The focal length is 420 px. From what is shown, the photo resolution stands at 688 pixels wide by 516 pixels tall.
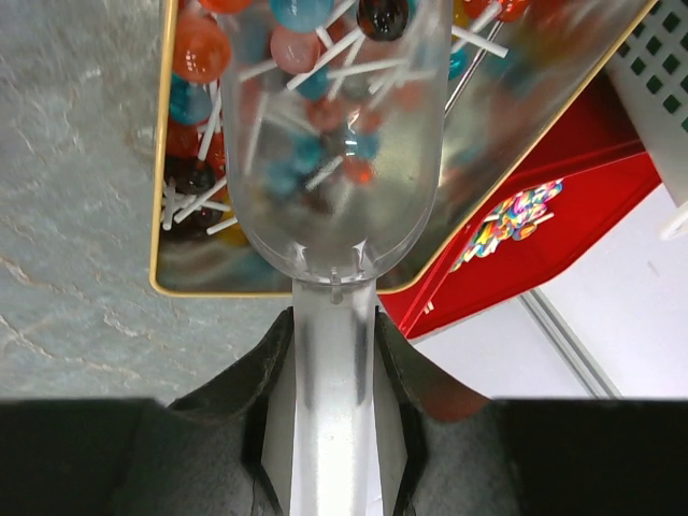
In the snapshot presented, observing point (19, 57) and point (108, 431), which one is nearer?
point (108, 431)

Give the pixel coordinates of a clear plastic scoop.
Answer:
(334, 141)

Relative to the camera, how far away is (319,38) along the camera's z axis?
0.10 metres

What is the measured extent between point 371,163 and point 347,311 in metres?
0.04

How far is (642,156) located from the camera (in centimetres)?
29.8

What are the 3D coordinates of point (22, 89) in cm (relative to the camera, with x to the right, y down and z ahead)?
(-9.6, -5.1, 12.4)

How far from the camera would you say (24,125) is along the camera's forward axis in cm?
13.3

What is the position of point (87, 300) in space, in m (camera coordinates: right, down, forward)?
(-0.133, 0.022, 0.217)

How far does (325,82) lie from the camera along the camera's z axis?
0.11m

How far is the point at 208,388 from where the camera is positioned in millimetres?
81

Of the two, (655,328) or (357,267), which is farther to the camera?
(655,328)

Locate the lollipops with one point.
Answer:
(199, 48)

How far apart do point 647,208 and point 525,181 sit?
396mm

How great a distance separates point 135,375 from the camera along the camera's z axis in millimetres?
313

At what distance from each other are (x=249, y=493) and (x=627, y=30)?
0.462ft

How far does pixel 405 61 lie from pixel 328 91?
2.1 cm

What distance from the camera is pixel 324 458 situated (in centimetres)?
12.4

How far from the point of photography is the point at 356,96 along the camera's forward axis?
0.11 meters

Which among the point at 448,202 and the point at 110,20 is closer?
the point at 110,20
